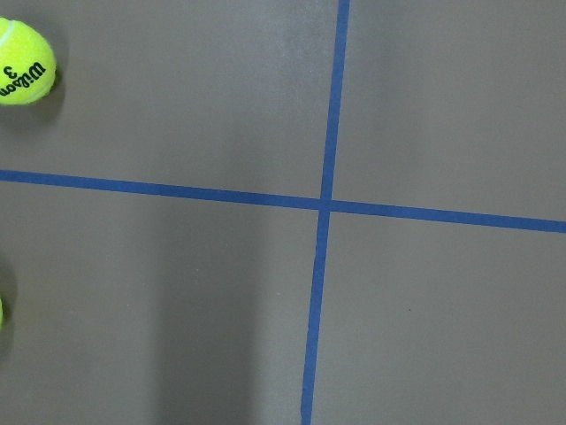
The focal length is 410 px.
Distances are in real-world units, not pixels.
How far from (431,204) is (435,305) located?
0.295ft

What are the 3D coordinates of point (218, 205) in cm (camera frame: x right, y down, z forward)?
(-5.8, -0.5, 36.7)

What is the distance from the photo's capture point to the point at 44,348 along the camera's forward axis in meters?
0.366

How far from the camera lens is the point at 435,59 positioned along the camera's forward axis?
366 millimetres

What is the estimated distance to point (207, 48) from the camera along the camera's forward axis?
37.3cm

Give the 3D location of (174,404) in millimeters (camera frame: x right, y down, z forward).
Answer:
(-96, 172, 362)

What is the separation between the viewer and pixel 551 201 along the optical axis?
0.359 meters

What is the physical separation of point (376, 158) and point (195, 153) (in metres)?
0.162

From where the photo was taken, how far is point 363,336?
1.181 feet

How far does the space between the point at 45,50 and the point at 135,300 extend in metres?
0.226

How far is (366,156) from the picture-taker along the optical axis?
365 millimetres

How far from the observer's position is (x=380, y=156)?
14.36 inches

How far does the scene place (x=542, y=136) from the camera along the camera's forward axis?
36.1 cm

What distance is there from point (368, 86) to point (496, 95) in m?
0.114

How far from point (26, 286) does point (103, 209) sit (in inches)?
3.90

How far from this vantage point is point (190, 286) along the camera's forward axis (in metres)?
0.365

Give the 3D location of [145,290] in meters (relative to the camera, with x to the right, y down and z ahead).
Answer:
(-0.123, 0.072, 0.366)

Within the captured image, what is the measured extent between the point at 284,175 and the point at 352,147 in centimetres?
6.6
